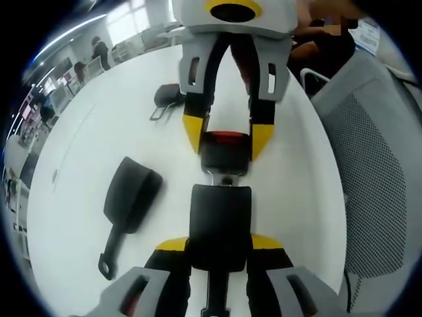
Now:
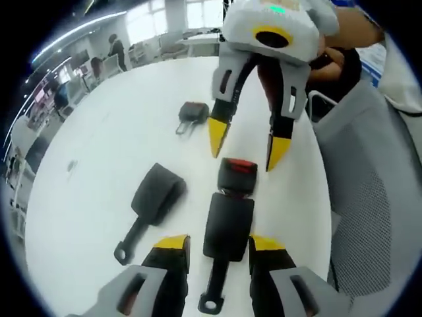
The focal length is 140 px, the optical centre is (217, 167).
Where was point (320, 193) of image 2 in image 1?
[329, 172]
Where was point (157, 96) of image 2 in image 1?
[134, 87]
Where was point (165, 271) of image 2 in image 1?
on the gripper
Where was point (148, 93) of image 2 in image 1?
[126, 86]
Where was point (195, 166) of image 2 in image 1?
[173, 154]
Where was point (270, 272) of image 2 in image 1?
on the gripper
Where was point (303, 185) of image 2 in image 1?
[309, 165]
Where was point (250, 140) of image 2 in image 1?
[239, 116]
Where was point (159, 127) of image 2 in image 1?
[134, 118]
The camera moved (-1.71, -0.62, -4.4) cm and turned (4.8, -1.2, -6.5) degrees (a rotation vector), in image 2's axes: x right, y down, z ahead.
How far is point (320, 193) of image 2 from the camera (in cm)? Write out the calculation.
Same point in image 1: (329, 172)
Lens distortion: too large to triangulate
Estimated depth ≈ 19.4 cm
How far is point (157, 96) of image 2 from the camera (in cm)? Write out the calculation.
Same point in image 1: (134, 87)
Lens distortion: too large to triangulate
Estimated depth ≈ 36.4 cm
